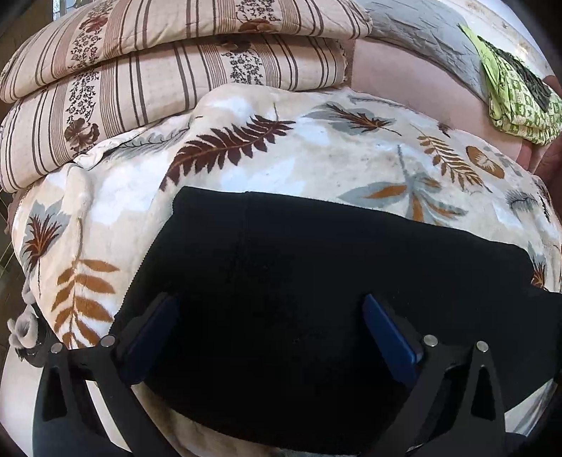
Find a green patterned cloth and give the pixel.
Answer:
(514, 93)

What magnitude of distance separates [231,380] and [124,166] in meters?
0.234

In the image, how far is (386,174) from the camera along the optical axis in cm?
19.7

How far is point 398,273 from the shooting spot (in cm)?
11.6

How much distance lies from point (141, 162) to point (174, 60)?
0.187m

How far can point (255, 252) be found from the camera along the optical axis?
0.120 metres

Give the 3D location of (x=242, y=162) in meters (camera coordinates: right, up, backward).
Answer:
(-0.038, 0.065, -0.205)

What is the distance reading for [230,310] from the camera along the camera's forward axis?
0.335 ft

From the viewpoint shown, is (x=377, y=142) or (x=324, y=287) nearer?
(x=324, y=287)

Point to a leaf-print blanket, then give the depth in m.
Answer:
(316, 150), 0.220 m

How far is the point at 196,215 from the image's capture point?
0.132 metres

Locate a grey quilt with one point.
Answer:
(422, 30)

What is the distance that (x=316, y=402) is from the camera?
7.7 centimetres

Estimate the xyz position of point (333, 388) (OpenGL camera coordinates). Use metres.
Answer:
(0.026, -0.076, -0.082)

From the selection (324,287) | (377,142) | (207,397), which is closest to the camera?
(207,397)

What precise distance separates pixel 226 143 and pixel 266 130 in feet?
0.226

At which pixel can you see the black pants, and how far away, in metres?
(280, 282), 0.111 metres

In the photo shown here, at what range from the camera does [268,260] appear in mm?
118

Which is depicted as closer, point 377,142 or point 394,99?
point 377,142

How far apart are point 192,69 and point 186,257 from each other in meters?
0.295

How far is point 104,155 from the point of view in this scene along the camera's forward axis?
21.1cm
